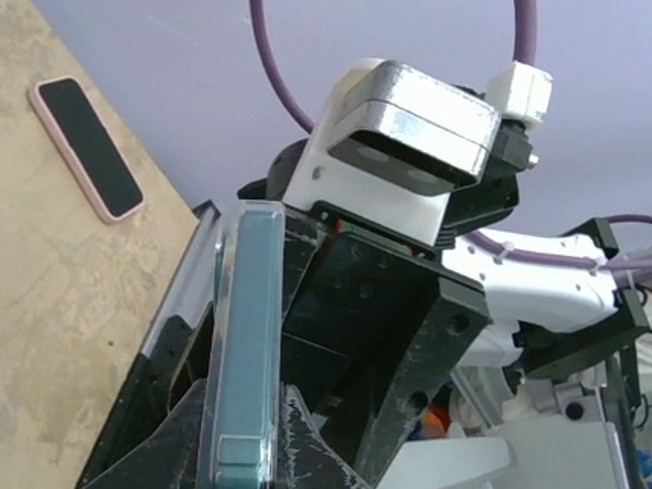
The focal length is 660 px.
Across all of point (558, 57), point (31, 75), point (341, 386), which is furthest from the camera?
point (558, 57)

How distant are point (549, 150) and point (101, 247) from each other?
0.49 meters

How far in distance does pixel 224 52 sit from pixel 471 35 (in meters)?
0.26

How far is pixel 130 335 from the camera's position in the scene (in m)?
0.61

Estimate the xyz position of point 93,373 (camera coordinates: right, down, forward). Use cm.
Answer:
(-20.3, 11.3, 55.2)

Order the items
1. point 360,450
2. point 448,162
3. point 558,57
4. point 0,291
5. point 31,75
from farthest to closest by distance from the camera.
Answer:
point 558,57
point 31,75
point 0,291
point 360,450
point 448,162

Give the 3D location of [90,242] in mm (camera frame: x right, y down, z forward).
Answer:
(-226, -1, 614)

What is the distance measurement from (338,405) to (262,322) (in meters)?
0.15

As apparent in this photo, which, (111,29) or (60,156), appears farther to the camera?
(111,29)

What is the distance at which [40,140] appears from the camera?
1.982 feet

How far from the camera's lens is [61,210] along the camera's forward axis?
0.59m

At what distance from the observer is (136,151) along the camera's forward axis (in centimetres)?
74.2

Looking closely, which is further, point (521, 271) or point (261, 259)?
point (521, 271)

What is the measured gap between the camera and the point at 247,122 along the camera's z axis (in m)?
0.77

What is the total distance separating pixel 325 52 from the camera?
0.70 metres

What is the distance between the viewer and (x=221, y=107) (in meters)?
0.76

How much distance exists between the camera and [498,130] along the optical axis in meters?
0.23

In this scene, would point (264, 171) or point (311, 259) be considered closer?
point (311, 259)

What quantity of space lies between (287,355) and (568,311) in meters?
0.29

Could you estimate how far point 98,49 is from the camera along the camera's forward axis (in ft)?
2.36

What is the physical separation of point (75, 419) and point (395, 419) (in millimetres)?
374

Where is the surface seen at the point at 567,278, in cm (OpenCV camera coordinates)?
(16.3, 2.3, 45.6)

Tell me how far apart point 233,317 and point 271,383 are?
0.042ft
